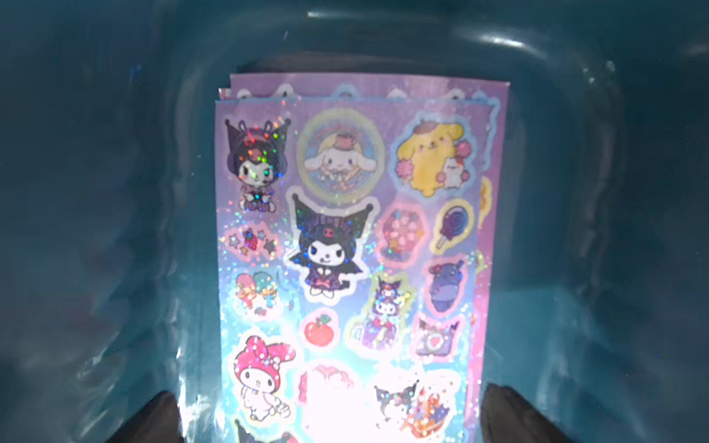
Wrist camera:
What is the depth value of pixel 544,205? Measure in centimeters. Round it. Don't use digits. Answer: Twelve centimetres.
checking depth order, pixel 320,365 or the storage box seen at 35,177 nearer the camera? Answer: The storage box seen at 35,177.
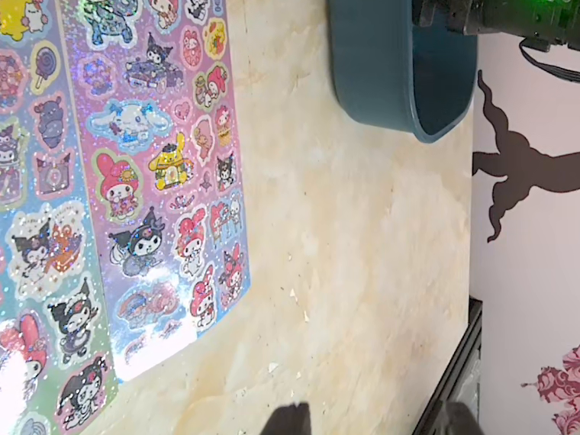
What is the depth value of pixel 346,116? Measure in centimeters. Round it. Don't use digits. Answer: Thirty-seven centimetres.
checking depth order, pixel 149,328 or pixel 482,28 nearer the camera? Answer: Pixel 149,328.
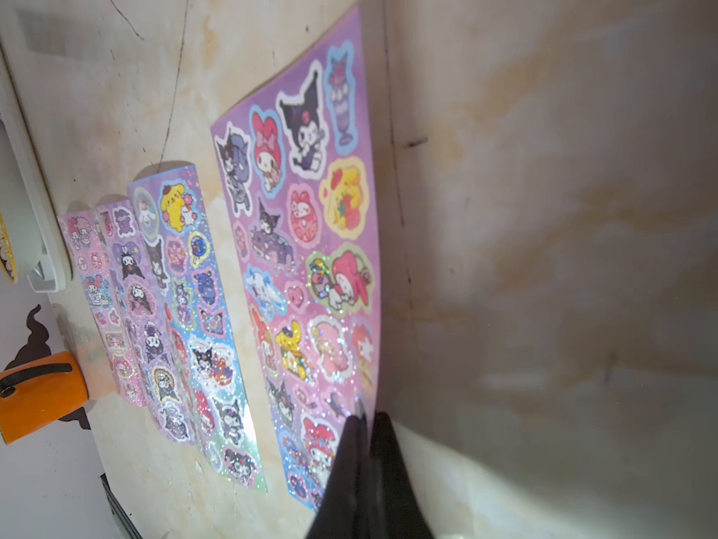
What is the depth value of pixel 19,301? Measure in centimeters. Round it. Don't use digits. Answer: Fifty centimetres.
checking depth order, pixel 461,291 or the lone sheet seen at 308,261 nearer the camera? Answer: Pixel 461,291.
